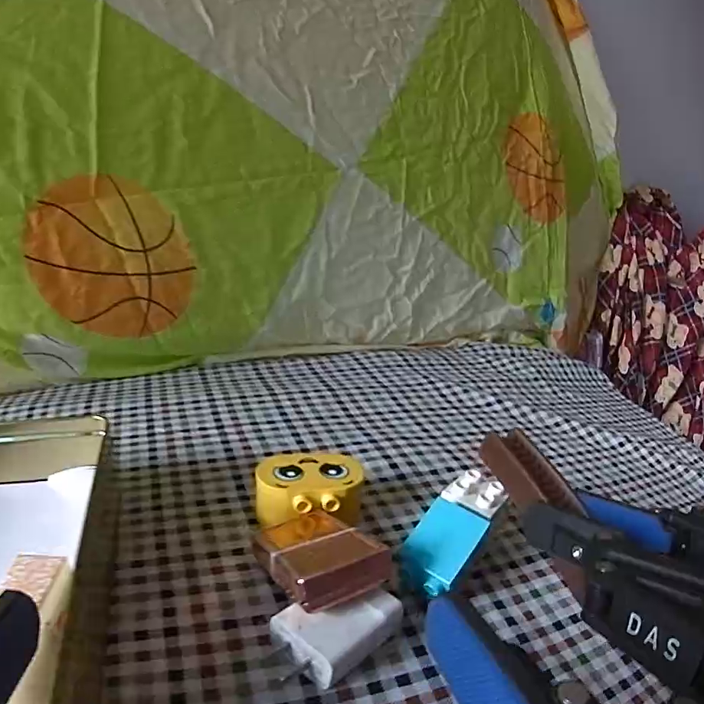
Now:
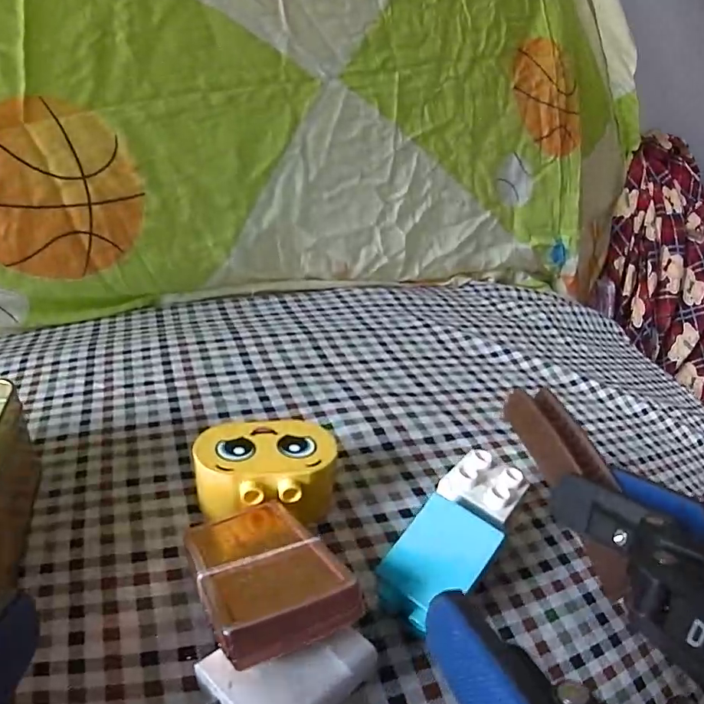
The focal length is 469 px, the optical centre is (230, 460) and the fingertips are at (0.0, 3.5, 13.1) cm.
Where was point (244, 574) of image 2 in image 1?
[306, 551]
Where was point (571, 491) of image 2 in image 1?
[537, 515]
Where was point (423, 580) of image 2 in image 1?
[434, 555]
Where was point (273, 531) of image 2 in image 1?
[319, 529]
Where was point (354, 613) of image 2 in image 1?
[387, 573]
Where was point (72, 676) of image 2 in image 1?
[168, 638]
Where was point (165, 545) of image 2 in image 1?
[233, 546]
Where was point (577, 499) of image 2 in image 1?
[542, 522]
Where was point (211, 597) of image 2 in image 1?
[285, 564]
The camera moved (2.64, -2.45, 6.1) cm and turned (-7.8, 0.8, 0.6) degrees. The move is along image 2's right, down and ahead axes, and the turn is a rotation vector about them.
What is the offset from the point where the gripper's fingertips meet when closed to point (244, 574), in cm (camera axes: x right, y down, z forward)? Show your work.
In image 1: (306, 551)
Lens distortion: small
Without the rotation = (306, 551) rotated by (7.8, -0.8, -0.6) degrees = (299, 485)
Disparity in y = 485 - 574 = -89 px
Pixels from centre = 485 - 460 = 25 px
Depth = (focal length × move down - pixels from centre × move ahead) / disparity = (469 × (-2.45) - 25 × 6.1) / (-89) = (-1149.05 - 152.5) / (-89) = -1301.55 / (-89) = 14.6 cm
Right of the camera = (x - centre x) × depth / focal length = (244 - 230) × 14.6 / 469 = 0.4 cm
Down from the camera = (y - centre y) × depth / focal length = (574 - 460) × 14.6 / 469 = 3.5 cm
Offset = (right, down, depth) - fingertips = (0.4, 3.5, 14.6) - (0.0, 3.5, 13.1) = (0.4, 0.0, 1.5) cm
Would the fingertips close on that exact spot? maybe
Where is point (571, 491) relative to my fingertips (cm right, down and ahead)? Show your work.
In image 1: (537, 515)
Lens distortion: noticeable, but triangulation still works here
Without the rotation = (537, 515) rotated by (7.8, -0.8, -0.6) degrees = (526, 448)
Disparity in x = 526 - 571 = -45 px
Pixels from centre = 526 - 230 = 296 px
Depth = (focal length × move right - pixels from centre × move ahead) / disparity = (469 × 2.64 - 296 × 6.1) / (-45) = (1238.16 - 1805.6) / (-45) = -567.44 / (-45) = 12.6 cm
Right of the camera ≈ 11.3 cm
Down from the camera ≈ 1.0 cm
Offset = (right, down, depth) - fingertips = (11.3, 1.0, 12.6) - (0.0, 3.5, 13.1) = (11.3, -2.5, -0.5) cm
Would the fingertips close on that exact spot? no
